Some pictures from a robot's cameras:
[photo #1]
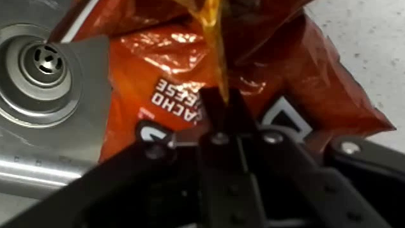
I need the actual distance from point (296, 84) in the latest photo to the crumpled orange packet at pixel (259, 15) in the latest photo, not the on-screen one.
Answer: 0.03 metres
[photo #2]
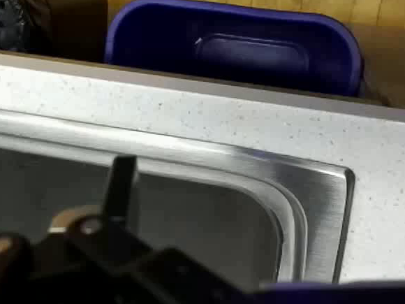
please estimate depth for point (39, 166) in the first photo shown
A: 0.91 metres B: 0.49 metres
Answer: B
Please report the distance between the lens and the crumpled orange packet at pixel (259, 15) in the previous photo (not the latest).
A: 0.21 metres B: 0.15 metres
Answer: B
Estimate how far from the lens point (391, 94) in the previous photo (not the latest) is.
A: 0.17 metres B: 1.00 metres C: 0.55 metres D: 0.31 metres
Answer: D
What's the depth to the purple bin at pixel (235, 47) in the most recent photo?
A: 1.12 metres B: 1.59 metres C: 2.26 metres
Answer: A
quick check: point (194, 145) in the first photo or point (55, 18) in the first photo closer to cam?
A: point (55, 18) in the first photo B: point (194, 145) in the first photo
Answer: B
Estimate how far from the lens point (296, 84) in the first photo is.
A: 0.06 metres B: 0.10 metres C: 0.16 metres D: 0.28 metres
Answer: C
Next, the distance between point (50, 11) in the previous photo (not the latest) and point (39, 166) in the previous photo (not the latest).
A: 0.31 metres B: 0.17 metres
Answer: B
